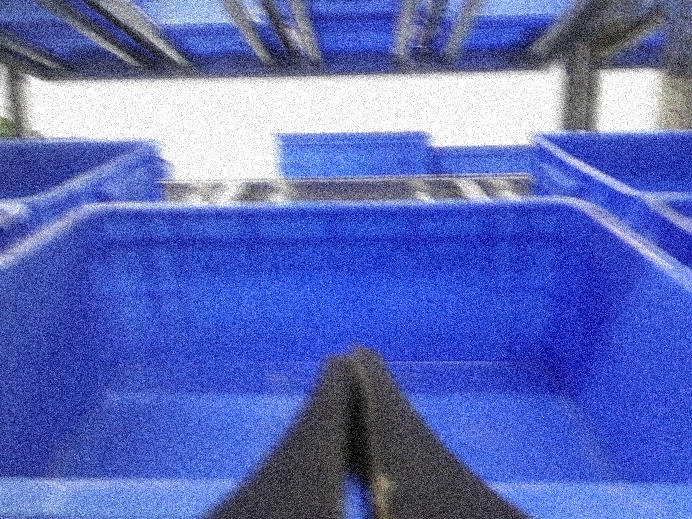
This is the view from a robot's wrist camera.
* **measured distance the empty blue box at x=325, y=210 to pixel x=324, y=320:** 11 cm
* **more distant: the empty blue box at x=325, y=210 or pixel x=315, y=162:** Pixel x=315, y=162
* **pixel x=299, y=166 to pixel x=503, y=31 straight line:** 93 cm
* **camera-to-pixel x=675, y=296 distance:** 30 cm
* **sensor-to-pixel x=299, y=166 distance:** 153 cm
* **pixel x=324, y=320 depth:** 49 cm
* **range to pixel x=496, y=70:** 209 cm
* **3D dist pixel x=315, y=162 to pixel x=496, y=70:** 99 cm
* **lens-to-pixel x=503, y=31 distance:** 188 cm
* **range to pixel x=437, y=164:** 186 cm
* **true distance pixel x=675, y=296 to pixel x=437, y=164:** 159 cm
